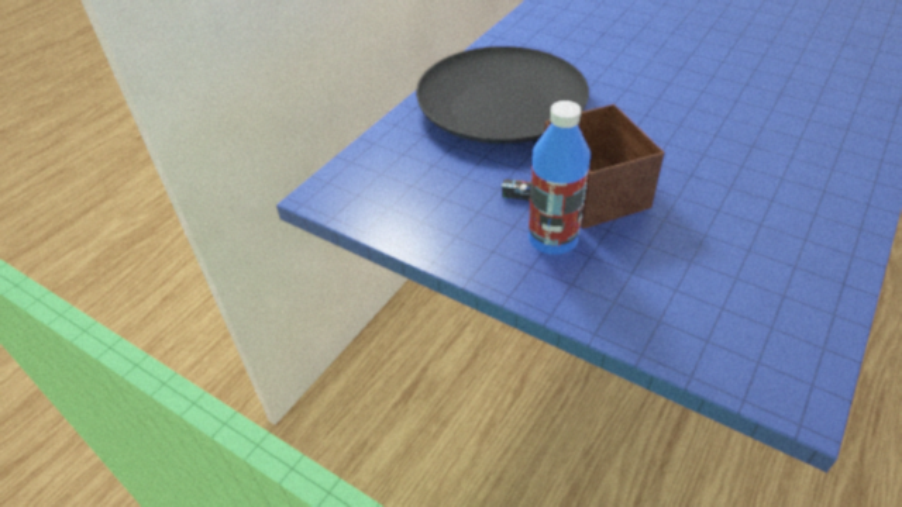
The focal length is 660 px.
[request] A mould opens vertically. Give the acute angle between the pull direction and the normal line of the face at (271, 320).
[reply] 90°
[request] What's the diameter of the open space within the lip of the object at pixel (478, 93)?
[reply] 25.6 cm
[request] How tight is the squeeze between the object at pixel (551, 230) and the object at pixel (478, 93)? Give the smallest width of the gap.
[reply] 13.2 cm
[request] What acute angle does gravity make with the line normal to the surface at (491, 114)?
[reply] 0°
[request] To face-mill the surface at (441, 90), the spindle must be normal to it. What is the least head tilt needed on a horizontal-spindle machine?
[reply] 66°
